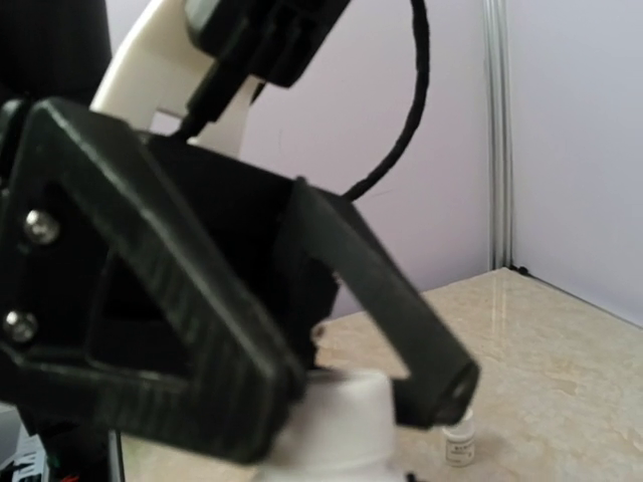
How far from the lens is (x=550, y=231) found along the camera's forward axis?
2.804ft

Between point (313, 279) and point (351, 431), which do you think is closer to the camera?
point (351, 431)

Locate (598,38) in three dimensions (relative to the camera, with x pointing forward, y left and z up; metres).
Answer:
(0.667, -0.414, 0.298)

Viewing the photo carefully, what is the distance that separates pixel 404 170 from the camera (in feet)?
2.811

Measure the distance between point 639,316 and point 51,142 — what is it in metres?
0.833

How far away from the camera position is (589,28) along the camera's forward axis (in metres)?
0.677

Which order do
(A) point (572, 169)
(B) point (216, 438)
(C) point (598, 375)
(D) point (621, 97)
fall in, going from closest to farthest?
(B) point (216, 438) < (C) point (598, 375) < (D) point (621, 97) < (A) point (572, 169)

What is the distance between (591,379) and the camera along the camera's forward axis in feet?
1.903

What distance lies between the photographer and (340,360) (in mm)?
701

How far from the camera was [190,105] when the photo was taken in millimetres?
148

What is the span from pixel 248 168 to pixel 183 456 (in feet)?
1.619

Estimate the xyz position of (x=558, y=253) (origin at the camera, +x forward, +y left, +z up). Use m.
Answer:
(0.847, -0.423, -0.021)

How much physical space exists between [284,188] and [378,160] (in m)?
0.699

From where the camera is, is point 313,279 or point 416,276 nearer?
point 313,279

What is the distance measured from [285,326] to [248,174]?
0.147ft

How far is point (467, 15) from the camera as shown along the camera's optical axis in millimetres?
825

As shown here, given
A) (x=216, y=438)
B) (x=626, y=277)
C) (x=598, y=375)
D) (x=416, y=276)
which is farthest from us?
(x=416, y=276)

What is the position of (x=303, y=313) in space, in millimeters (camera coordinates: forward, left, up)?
(149, 4, -21)

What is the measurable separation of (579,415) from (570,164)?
0.429 meters

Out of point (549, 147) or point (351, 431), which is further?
point (549, 147)

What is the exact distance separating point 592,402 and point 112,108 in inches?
23.40

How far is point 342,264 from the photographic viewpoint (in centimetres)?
13.4

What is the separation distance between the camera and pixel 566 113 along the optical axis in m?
0.762
